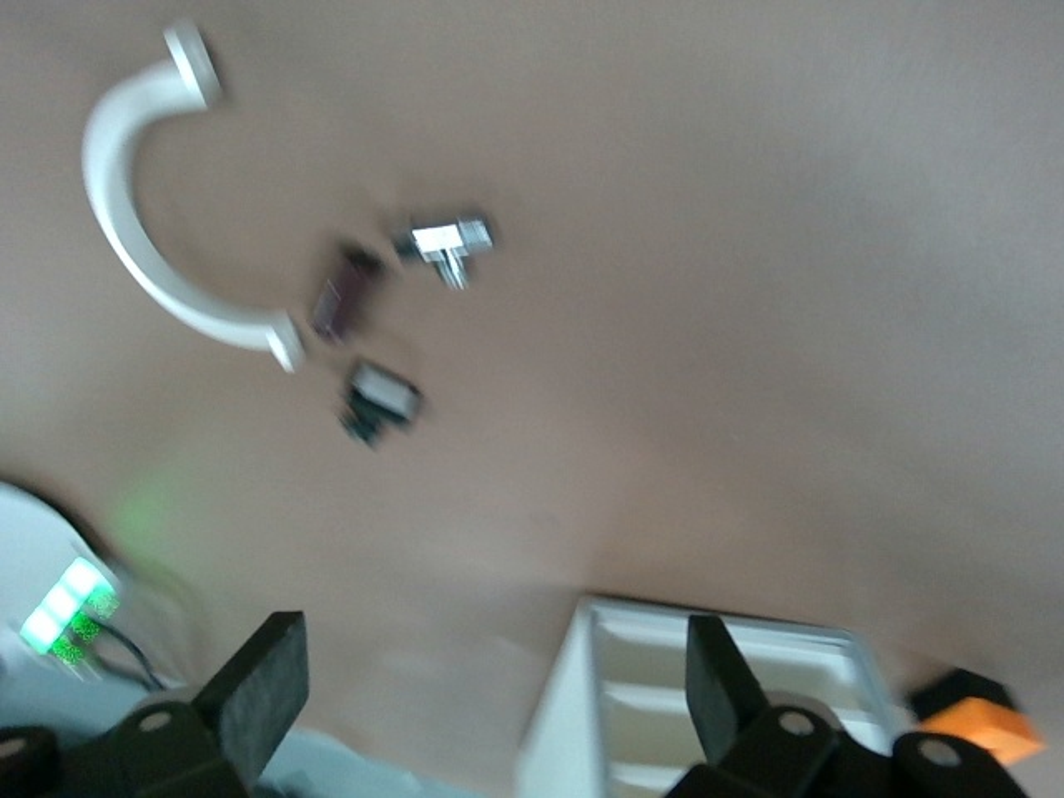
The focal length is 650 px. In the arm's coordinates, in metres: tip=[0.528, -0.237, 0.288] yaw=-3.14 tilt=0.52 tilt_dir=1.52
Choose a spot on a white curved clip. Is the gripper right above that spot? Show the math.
White curved clip: pixel (183, 87)
Going straight down, the gripper lands at: (532, 238)
Offset right in the picture ~ -0.186 m
Offset up in the picture ~ 0.093 m
Picture right, in the arm's axes = (cos(yaw), sin(yaw)) = (cos(-3.14), sin(-3.14)) = (-1.000, -0.002)
Picture up, in the arm's axes = (-sin(yaw), cos(yaw)) = (0.002, -1.000)
Move = offset right * picture right + offset up * picture up = -0.186 * (-1.000, -0.002) + 0.093 * (0.002, -1.000) = (0.186, -0.093) m
Goal = tip + move = (0.528, -0.237) + (0.186, -0.093) = (0.714, -0.330) m
Distance to move = sqrt(0.186**2 + (-0.093)**2) = 0.208 m
Lined up (within 0.02 m)? 0.208 >= 0.02, so no
